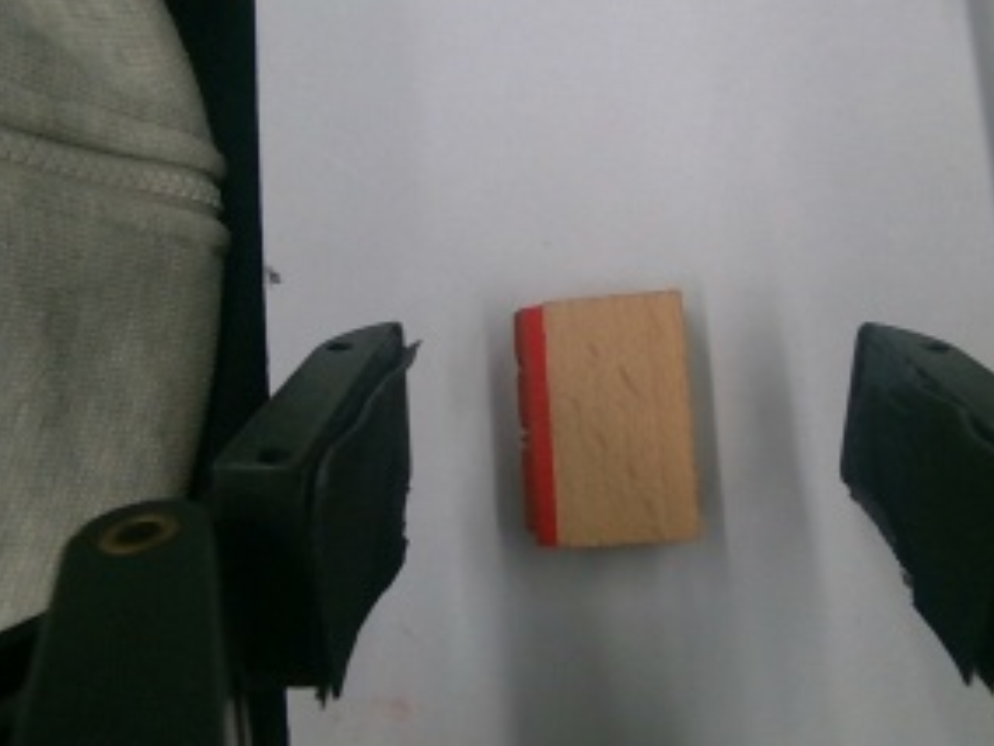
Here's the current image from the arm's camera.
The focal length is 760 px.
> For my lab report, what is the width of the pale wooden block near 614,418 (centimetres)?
2.4 centimetres
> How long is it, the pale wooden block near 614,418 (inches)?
1.4 inches
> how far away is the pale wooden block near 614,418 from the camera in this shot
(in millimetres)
109 millimetres
